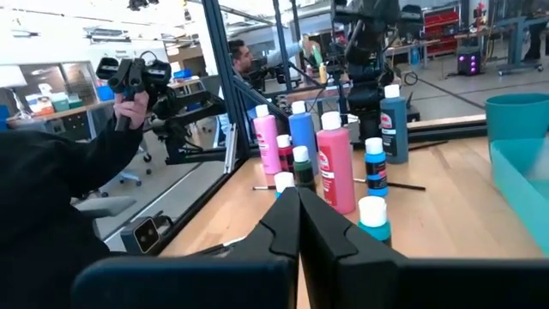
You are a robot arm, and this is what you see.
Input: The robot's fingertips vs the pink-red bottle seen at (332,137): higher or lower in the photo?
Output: lower
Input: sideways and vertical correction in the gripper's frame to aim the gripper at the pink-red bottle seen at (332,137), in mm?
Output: right 76 mm and down 69 mm
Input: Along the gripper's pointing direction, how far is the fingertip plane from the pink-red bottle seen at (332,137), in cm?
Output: 29.7 cm
